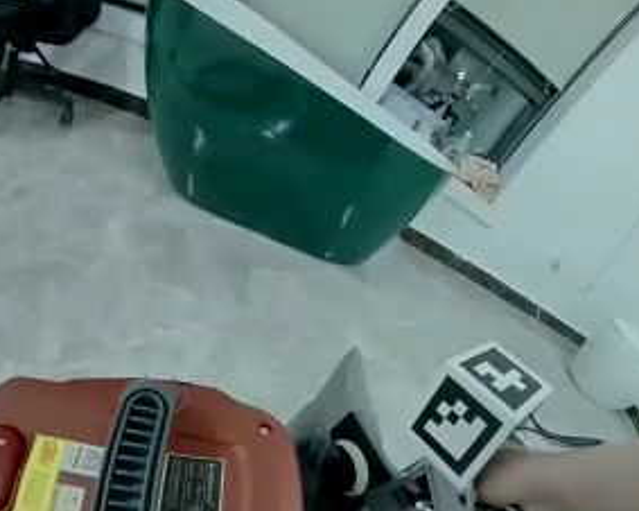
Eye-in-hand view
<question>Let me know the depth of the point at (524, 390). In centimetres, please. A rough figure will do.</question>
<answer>19 centimetres</answer>
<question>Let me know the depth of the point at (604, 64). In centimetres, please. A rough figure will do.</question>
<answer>134 centimetres</answer>
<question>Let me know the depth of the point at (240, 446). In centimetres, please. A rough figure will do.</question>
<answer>24 centimetres</answer>
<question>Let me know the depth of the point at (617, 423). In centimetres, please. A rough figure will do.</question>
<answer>130 centimetres</answer>
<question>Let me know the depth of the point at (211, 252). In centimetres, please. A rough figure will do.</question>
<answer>115 centimetres</answer>
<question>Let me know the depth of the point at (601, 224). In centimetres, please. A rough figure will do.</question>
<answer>161 centimetres</answer>
